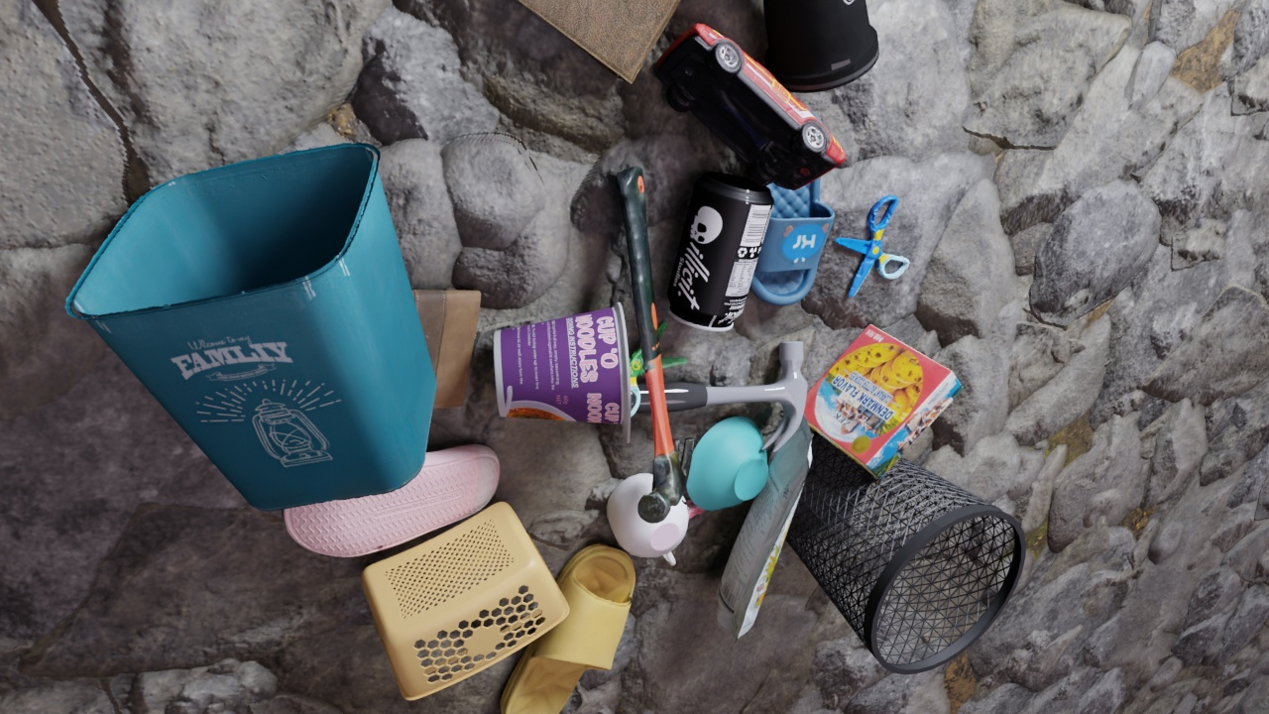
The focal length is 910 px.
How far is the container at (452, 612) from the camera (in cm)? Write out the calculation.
Edges: (381, 640), (543, 560)
Real size ≈ 18.6 cm
Size in pixels = sqrt((543 - 381)^2 + (640 - 560)^2) = 181 px
Distance = focal length * real size / size in pixels = 910 * 18.6 / 181 = 93.5 cm
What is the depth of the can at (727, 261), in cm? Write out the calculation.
Edges: (738, 176), (699, 329)
Real size ≈ 15.9 cm
Size in pixels = sqrt((738 - 699)^2 + (329 - 176)^2) = 158 px
Distance = focal length * real size / size in pixels = 910 * 15.9 / 158 = 91.6 cm
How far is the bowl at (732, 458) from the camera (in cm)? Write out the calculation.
Edges: (727, 418), (727, 507)
Real size ≈ 10.6 cm
Size in pixels = 507 - 418 = 89 px
Distance = focal length * real size / size in pixels = 910 * 10.6 / 89 = 108.4 cm
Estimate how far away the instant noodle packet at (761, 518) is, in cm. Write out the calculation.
Edges: (804, 422), (728, 630)
Real size ≈ 26.4 cm
Size in pixels = sqrt((804 - 728)^2 + (630 - 422)^2) = 221 px
Distance = focal length * real size / size in pixels = 910 * 26.4 / 221 = 108.7 cm
